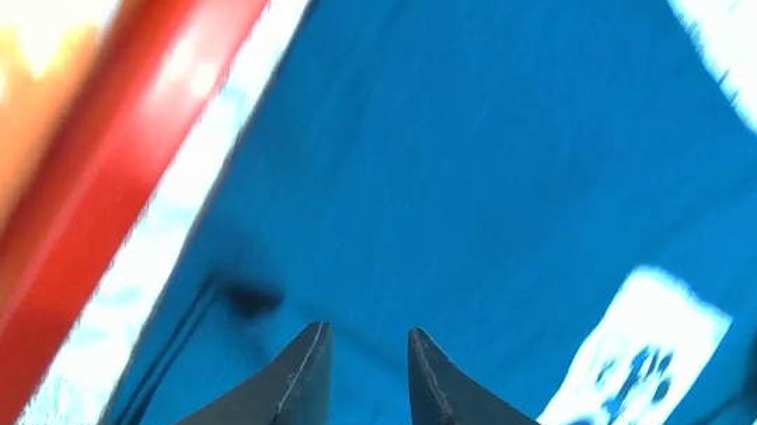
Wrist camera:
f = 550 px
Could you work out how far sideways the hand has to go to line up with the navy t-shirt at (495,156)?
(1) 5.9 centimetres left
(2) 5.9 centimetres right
2

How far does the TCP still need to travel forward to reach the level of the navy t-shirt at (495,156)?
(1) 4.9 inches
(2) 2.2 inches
1

